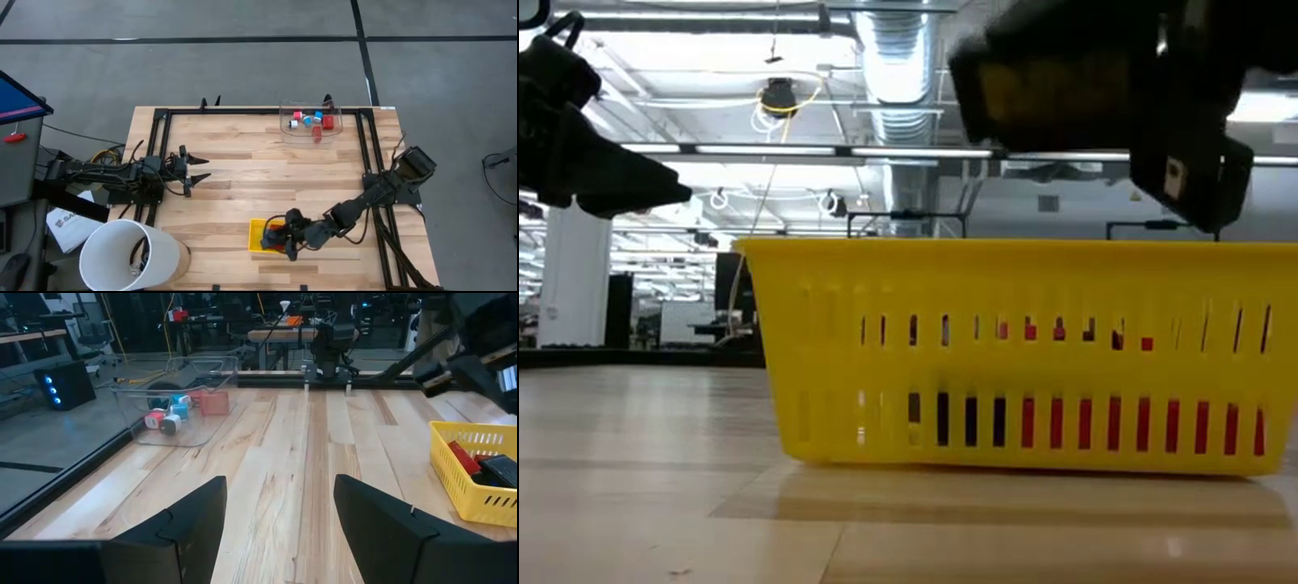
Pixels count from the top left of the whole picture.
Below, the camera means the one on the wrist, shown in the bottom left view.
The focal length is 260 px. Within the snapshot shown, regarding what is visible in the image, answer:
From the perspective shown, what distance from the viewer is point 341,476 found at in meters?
0.103

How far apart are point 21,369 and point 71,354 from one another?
590 mm

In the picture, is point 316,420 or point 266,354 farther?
point 266,354

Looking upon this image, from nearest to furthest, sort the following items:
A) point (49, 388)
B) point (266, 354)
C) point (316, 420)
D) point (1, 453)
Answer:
point (316, 420) → point (266, 354) → point (1, 453) → point (49, 388)

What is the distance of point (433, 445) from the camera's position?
0.361 m

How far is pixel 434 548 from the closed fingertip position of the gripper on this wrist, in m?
0.061

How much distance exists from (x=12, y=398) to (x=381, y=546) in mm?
4587

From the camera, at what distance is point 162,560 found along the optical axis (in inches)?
1.99

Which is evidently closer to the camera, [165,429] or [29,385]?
[165,429]

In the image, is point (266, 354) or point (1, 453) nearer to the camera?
point (266, 354)

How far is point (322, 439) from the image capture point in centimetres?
46.0

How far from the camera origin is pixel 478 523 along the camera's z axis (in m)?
0.277

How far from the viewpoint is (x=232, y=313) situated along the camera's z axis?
4.041 metres

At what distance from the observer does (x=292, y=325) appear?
2.139m

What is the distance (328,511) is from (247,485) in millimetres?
113

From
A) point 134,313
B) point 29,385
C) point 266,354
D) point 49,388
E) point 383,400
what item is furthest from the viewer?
point 134,313

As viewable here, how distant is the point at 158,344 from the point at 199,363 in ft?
14.841

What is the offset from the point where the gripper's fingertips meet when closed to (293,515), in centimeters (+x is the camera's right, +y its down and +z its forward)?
(2.9, 6.8, 19.5)

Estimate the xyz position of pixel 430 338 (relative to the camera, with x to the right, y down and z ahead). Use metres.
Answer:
(0.402, -0.242, 0.611)

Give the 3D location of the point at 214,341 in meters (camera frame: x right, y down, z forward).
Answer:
(-0.773, -1.717, 4.480)

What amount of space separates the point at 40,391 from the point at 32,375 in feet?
0.744

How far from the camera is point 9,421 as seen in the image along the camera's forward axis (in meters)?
3.053

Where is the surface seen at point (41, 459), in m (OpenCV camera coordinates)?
(-1.890, 0.155, 2.234)

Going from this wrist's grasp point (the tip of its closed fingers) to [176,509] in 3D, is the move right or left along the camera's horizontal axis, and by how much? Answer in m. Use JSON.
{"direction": "left", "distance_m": 0.034}

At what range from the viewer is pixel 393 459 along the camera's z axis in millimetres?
395

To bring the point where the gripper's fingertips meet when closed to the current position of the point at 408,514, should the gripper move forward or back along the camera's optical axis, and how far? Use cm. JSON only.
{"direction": "back", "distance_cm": 4.0}

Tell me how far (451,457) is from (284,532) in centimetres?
21.3
